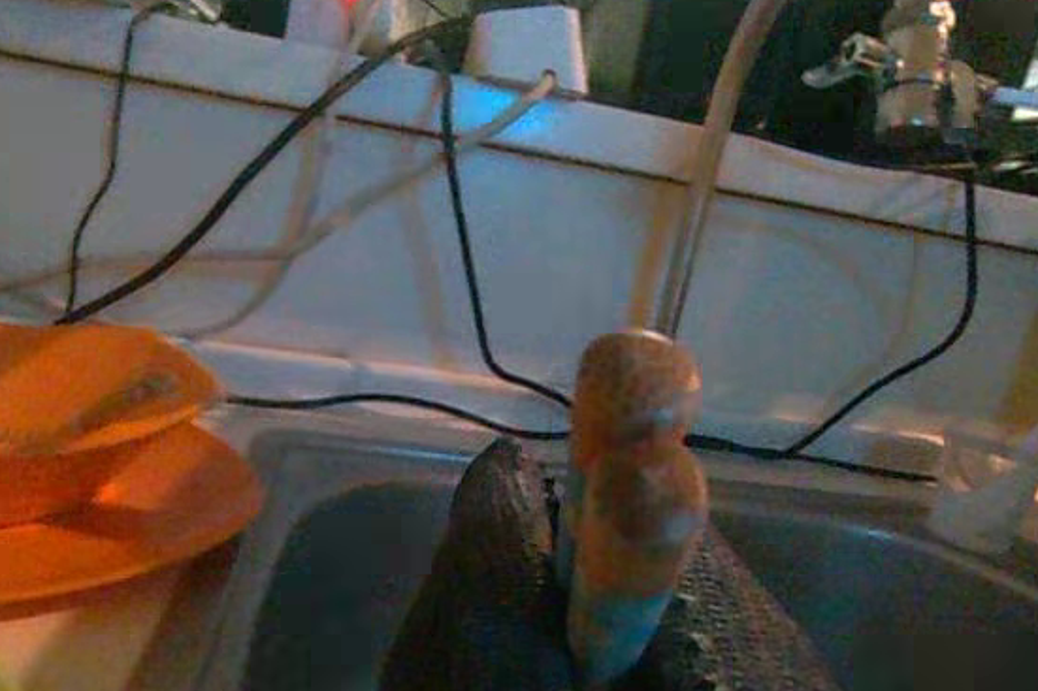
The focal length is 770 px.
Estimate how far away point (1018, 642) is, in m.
0.47
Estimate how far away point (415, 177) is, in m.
0.49
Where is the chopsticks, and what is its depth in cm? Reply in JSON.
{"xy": [628, 481], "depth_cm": 5.6}
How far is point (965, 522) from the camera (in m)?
0.52
